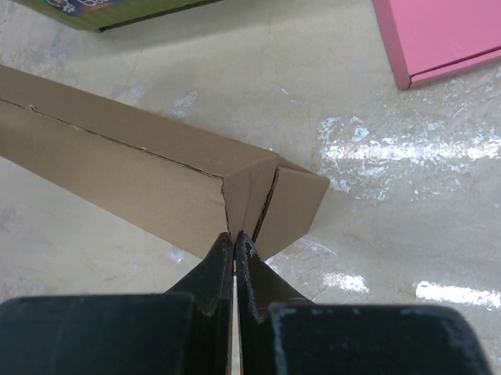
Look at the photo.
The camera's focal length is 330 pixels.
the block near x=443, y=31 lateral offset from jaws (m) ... right: 0.17
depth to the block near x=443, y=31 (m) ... 0.26
